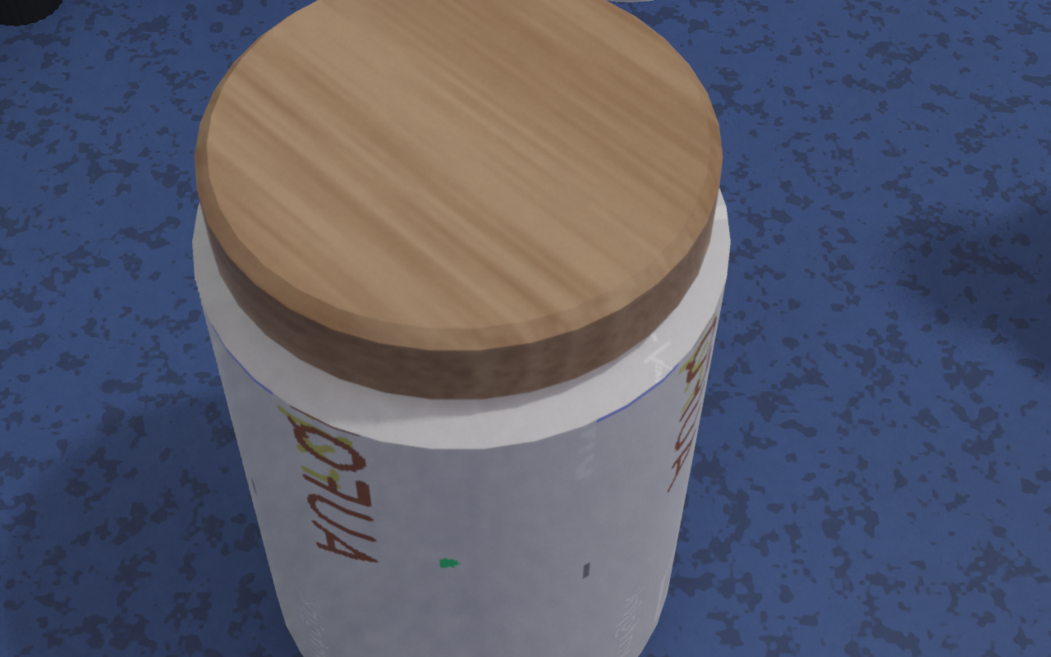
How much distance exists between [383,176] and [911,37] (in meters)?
0.248

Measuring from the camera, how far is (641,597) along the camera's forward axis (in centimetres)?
26.8

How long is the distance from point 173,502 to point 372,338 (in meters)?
0.144

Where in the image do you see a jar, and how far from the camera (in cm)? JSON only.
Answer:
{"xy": [463, 318], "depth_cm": 19.0}

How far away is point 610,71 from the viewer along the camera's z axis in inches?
8.57

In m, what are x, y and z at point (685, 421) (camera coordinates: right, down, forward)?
(0.025, 0.014, 0.231)

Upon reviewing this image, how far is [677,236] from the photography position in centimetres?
19.9

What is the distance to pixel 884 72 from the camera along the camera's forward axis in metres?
0.402

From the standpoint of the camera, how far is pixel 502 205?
201mm

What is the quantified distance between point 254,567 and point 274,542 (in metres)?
0.057

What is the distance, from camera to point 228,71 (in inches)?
8.61

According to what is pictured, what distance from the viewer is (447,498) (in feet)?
0.694

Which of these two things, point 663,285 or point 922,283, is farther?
point 922,283

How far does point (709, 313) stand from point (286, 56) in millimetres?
72

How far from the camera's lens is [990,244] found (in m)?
0.365

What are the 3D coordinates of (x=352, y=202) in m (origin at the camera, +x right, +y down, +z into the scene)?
(-0.023, -0.017, 0.201)

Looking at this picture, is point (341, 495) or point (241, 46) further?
point (241, 46)

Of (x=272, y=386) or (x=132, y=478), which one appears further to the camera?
(x=132, y=478)
